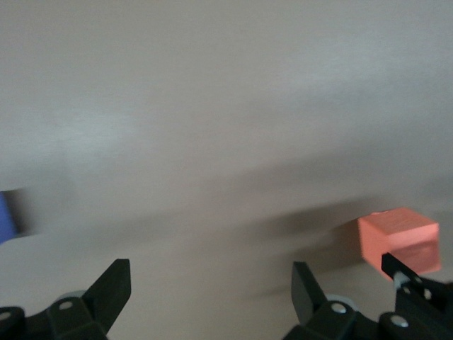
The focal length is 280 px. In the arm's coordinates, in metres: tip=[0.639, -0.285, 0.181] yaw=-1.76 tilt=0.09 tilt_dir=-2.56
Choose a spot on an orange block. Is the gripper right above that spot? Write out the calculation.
Orange block: pixel (400, 231)
Spot straight below the gripper: (211, 200)
Offset right in the image ≈ 0.209 m
Offset up in the image ≈ -0.028 m
Image right, in the arm's axes = (cos(yaw), sin(yaw)) = (cos(-1.76), sin(-1.76)) = (-0.188, -0.982)
Image up, in the arm's axes = (-sin(yaw), cos(yaw)) = (0.982, -0.188)
Move = offset right * image right + offset up * image up = 0.209 * (-0.188, -0.982) + (-0.028) * (0.982, -0.188) = (-0.067, -0.200) m
Goal = tip + move = (0.639, -0.285) + (-0.067, -0.200) = (0.572, -0.485) m
Length of the move = sqrt((-0.067)^2 + (-0.200)^2) = 0.211 m
Lined up (within 0.02 m)? 0.211 >= 0.02, so no
